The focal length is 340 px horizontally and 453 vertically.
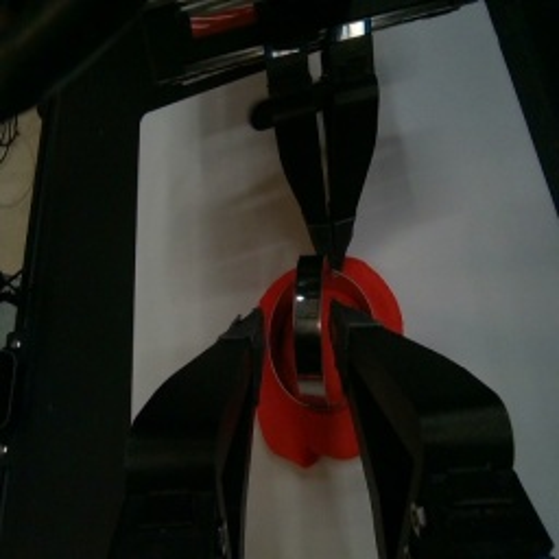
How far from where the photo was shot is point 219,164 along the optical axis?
254mm

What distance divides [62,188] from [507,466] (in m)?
0.324

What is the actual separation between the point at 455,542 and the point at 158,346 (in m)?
0.198

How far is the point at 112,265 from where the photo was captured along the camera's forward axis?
25.2cm

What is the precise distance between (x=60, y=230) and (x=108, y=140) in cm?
6.8

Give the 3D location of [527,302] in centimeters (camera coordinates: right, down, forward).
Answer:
(13.3, 1.0, 18.4)

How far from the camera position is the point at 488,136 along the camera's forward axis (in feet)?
0.700

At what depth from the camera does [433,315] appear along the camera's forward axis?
0.626 ft

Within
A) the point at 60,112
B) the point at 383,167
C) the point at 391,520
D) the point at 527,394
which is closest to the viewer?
the point at 391,520

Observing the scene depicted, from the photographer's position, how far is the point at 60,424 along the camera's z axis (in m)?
0.227

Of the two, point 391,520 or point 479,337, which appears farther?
point 479,337

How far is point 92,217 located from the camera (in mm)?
268

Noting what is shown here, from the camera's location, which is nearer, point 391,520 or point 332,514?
point 391,520

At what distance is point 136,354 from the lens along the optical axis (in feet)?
0.747

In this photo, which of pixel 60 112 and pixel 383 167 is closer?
pixel 383 167

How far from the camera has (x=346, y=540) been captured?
0.174 meters

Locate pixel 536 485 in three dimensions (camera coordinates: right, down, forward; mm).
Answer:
(120, 74, 160)

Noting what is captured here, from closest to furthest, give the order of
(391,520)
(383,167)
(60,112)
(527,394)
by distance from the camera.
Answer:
(391,520), (527,394), (383,167), (60,112)

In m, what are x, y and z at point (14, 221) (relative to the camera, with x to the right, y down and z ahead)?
(-0.223, -0.035, 0.283)

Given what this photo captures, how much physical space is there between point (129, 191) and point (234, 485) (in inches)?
8.55

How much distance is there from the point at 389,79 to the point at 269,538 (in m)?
0.232

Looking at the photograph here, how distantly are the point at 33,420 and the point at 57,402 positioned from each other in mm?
19

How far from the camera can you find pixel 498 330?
0.182 m
